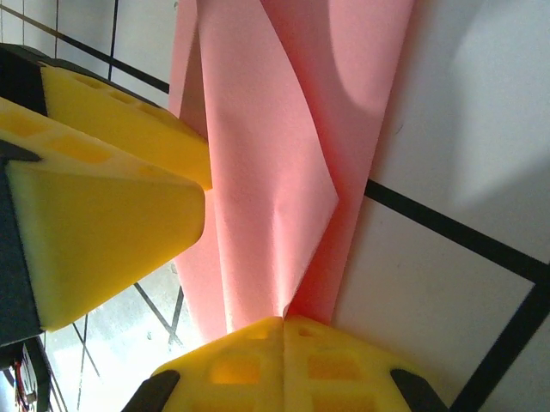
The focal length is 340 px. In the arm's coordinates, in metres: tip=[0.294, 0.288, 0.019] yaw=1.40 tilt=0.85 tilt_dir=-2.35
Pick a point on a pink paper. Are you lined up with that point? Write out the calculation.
Pink paper: pixel (298, 72)
Spot straight below the gripper: (301, 326)
Gap right in the picture ≈ 0.005 m
Gap up in the picture ≈ 0.071 m
Picture right, in the arm's axes = (cos(yaw), sin(yaw)) = (cos(1.40), sin(1.40)) = (0.170, 0.985)
Picture up, in the arm's axes = (-sin(yaw), cos(yaw)) = (-0.985, 0.170)
Move = gap right · picture right + gap up · picture up = 0.005 · (0.170, 0.985) + 0.071 · (-0.985, 0.170) = (-0.069, 0.017) m
New position = tip + move = (0.294, 0.288) + (-0.069, 0.017) = (0.225, 0.305) m
Distance to move = √((-0.069)² + 0.017²) = 0.071 m
Lined up (within 0.02 m)? 0.071 ≥ 0.02, so no
